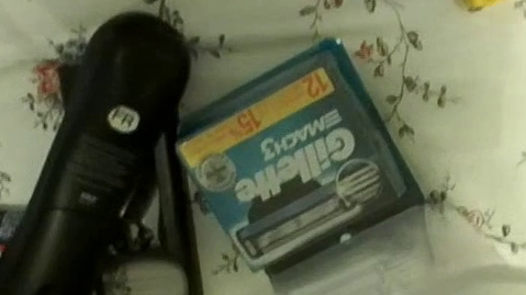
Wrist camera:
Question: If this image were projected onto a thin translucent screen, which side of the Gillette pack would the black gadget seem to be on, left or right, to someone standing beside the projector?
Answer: left

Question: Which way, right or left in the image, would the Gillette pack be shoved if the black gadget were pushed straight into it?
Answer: right

